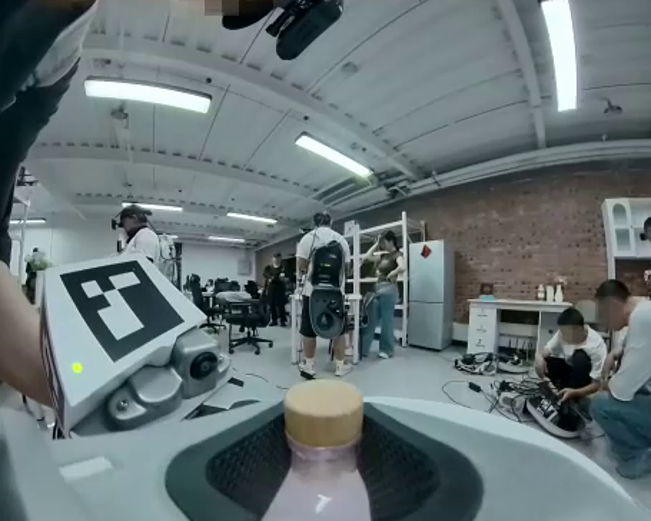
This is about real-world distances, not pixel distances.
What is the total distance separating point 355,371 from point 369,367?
0.19 metres

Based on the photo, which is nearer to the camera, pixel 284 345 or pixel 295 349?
pixel 295 349

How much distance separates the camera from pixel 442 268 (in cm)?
258.3

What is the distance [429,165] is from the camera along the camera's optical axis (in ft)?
10.56

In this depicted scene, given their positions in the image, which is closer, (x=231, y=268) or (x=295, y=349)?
(x=295, y=349)

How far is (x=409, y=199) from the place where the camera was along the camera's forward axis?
3691 mm

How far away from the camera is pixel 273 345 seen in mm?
2921

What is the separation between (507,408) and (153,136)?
463.3 centimetres

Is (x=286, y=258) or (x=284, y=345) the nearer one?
(x=284, y=345)

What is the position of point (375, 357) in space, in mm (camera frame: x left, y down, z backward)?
(-610, 1156, -2390)

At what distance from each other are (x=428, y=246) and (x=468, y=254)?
71.6 centimetres

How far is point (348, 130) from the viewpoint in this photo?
239.2 centimetres

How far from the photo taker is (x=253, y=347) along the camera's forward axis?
9.198 feet

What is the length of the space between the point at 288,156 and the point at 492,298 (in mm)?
3425

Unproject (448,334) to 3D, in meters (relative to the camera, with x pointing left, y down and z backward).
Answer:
(-1.747, 0.996, -2.666)

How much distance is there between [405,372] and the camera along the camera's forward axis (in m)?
1.86

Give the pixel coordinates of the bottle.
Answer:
(312,510)

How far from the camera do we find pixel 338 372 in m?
1.85
